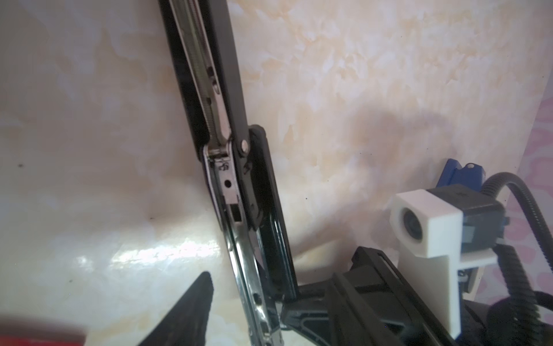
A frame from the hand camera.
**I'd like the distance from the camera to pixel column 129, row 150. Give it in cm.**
10cm.

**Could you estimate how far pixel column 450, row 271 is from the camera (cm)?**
I'd estimate 12cm.

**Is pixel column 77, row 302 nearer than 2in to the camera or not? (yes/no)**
No.

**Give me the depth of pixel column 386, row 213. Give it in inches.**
Pixel column 386, row 213 sits about 9in away.

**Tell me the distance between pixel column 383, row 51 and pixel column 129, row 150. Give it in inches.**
Just about 8in.

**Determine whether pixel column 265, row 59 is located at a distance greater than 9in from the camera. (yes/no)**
No.

